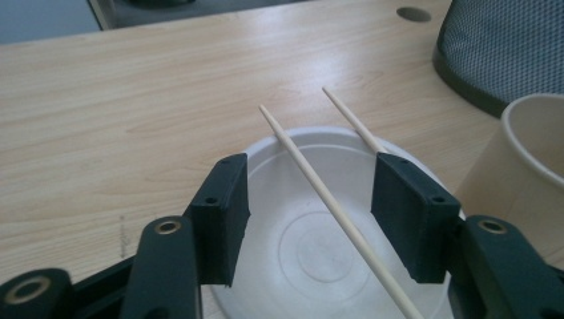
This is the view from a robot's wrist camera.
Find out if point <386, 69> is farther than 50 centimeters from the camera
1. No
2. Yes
1
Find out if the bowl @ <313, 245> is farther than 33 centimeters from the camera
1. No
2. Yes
1
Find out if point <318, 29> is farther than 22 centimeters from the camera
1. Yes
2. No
1
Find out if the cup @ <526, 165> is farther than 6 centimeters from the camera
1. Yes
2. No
1
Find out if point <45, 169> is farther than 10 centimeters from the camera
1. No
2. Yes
2
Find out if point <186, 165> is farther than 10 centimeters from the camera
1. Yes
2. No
1
